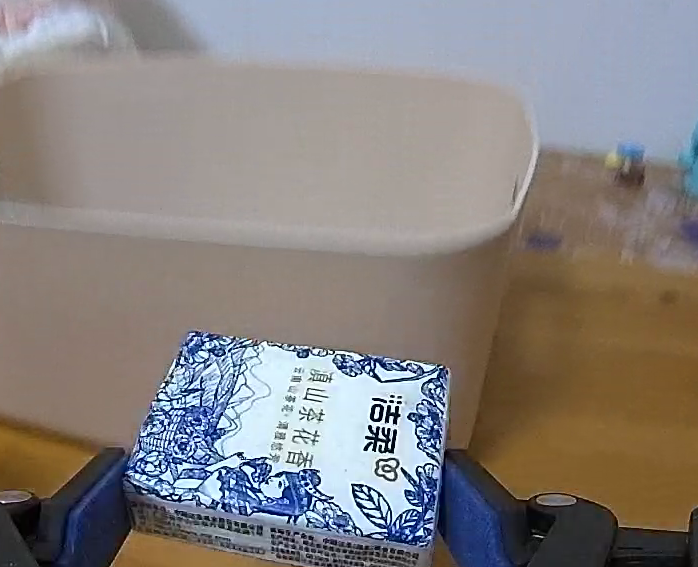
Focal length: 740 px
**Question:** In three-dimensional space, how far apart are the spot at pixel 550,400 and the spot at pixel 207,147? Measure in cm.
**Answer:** 24 cm or so.

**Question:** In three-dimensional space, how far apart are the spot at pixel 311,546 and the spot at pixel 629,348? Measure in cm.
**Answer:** 30 cm or so.

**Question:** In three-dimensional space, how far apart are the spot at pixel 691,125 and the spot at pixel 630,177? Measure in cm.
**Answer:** 9 cm or so.

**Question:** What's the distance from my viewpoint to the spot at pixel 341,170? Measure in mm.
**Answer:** 415 mm or so.

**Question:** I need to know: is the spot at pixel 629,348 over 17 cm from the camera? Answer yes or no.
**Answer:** yes

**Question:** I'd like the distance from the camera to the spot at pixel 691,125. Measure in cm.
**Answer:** Its depth is about 59 cm.

